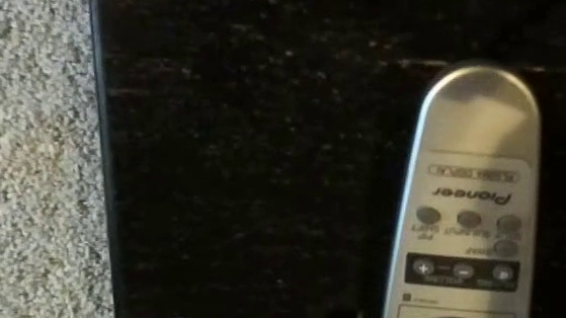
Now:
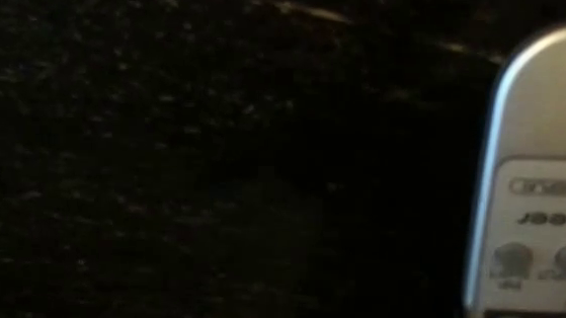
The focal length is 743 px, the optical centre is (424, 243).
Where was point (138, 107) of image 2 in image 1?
[306, 157]
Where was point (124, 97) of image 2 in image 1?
[295, 152]
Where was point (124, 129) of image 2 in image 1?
[298, 175]
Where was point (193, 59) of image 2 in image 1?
[342, 114]
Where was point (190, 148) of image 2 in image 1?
[348, 181]
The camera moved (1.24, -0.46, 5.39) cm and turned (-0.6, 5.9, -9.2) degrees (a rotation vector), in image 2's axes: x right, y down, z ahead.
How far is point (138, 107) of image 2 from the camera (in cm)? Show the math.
Match in image 1: (306, 157)
Lens distortion: small
Corrected for the turn = (306, 157) rotated by (0.6, -5.9, 9.2) degrees = (242, 123)
Parallax in x = 242 - 138 = 104 px
Pixels from centre = 242 - 424 = -182 px
Depth = (focal length × move right - pixels from centre × move ahead) / parallax = (743 × 1.24 - (-182) × 5.39) / 104 = (921.32 - (-980.98)) / 104 = 1902.3 / 104 = 18.3 cm
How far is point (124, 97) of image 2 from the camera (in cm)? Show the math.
Match in image 1: (295, 152)
Lens distortion: small
Corrected for the turn = (295, 152) rotated by (0.6, -5.9, 9.2) degrees = (232, 116)
Parallax in x = 232 - 124 = 108 px
Pixels from centre = 232 - 424 = -192 px
Depth = (focal length × move right - pixels from centre × move ahead) / parallax = (743 × 1.24 - (-192) × 5.39) / 108 = (921.32 - (-1034.88)) / 108 = 1956.2 / 108 = 18.1 cm
